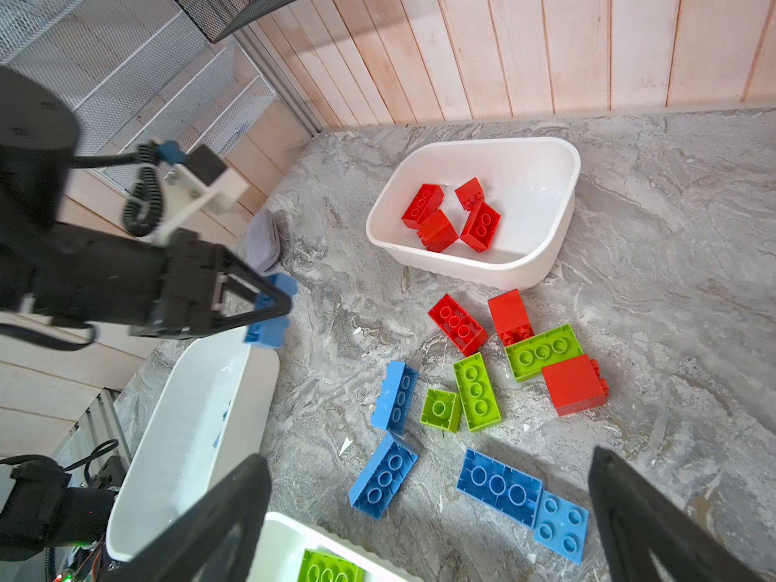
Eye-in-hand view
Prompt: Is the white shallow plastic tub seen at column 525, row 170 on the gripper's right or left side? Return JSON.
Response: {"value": "right"}

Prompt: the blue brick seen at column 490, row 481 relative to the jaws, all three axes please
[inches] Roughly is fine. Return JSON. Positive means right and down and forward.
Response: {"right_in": 2, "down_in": 6, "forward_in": 4}

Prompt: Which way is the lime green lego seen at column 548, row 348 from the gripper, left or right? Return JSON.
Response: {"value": "right"}

